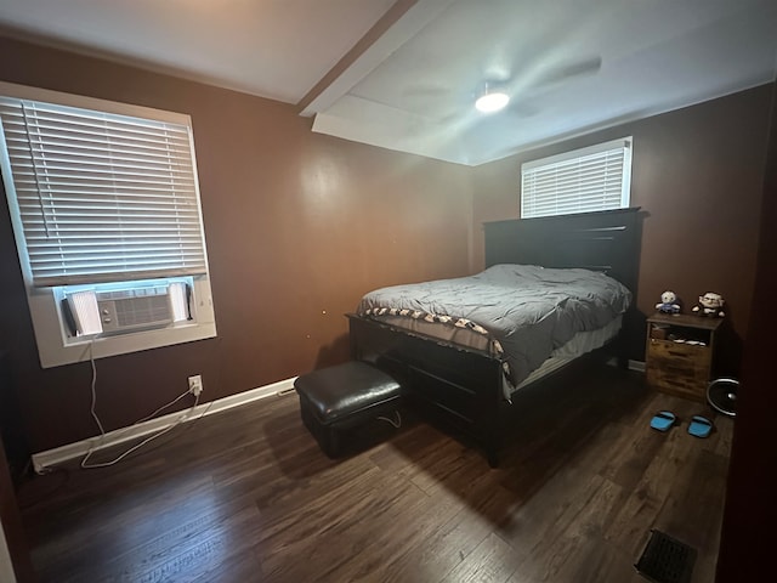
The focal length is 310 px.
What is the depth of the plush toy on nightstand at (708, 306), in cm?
253.9
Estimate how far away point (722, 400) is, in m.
2.309
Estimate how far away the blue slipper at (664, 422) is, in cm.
213.1
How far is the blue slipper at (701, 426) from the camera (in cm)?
203.5
